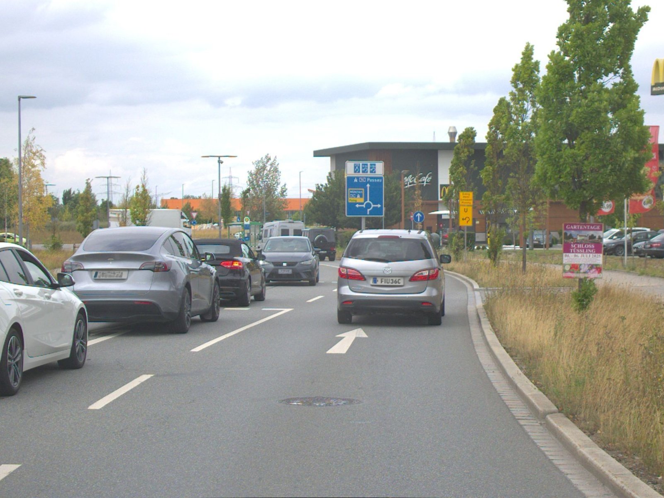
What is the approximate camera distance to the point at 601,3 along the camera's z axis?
21793mm

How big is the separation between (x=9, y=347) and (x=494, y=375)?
5.47 metres

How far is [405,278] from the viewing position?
2265 centimetres

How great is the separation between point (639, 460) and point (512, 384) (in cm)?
523

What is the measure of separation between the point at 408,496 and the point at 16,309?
571 cm

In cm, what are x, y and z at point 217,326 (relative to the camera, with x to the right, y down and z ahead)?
(-187, 126, 2315)

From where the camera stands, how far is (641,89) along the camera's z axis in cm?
2228

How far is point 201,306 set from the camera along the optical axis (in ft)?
70.6

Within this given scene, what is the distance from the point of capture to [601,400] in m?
11.7

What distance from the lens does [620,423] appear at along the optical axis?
32.3 ft

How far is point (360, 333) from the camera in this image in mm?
21600

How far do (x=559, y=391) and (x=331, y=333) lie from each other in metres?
8.97

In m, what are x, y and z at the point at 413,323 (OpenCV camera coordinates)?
(1.39, 1.27, 24.43)

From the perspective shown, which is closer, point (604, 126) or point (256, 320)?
point (604, 126)

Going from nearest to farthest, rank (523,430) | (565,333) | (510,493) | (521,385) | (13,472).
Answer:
(510,493), (13,472), (523,430), (521,385), (565,333)

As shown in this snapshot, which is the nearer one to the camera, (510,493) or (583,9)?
(510,493)

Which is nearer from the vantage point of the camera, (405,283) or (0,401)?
(0,401)

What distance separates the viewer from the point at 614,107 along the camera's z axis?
21269mm

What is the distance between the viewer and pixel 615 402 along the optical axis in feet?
37.7

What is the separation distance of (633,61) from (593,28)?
108 cm

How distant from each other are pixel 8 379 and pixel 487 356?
275 inches

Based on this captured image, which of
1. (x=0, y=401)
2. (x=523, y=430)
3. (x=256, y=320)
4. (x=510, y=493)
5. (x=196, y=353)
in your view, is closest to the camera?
(x=510, y=493)

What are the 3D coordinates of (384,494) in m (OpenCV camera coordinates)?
(0.31, 1.45, 8.46)
